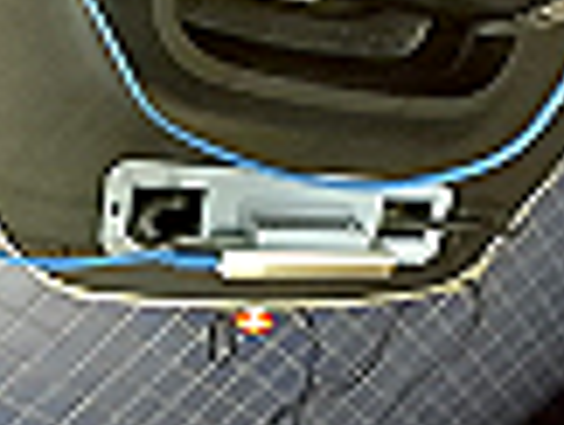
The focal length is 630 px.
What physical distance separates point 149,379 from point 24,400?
15.9 cm

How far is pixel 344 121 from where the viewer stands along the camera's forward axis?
0.35 meters

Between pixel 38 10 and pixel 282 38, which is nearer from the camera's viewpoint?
pixel 38 10

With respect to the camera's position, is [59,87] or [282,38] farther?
[282,38]

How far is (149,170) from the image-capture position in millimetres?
316

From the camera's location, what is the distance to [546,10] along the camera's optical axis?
11.68 inches

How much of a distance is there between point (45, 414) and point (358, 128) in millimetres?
617

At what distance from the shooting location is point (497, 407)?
46.61 inches

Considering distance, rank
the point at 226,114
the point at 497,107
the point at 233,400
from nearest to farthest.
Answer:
the point at 226,114, the point at 497,107, the point at 233,400

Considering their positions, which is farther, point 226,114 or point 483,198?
point 483,198

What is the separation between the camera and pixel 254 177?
0.34 m

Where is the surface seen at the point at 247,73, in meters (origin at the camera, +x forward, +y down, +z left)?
(0.296, -0.065, 0.017)

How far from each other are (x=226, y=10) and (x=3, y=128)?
13.7 cm

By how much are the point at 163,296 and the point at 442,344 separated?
78.8 cm

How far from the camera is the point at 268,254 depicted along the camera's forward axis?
12.83 inches

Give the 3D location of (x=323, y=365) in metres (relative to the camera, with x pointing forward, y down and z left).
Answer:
(0.947, 0.235, -0.063)

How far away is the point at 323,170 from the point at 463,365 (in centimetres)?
82.8

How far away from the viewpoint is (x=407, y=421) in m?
1.09

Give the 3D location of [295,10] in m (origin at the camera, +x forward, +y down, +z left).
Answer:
(0.367, -0.116, -0.008)

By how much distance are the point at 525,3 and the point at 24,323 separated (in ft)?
2.03

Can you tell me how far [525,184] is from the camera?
43.5 centimetres

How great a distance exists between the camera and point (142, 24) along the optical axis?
286 mm

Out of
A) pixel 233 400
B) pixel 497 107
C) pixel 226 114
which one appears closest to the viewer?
pixel 226 114
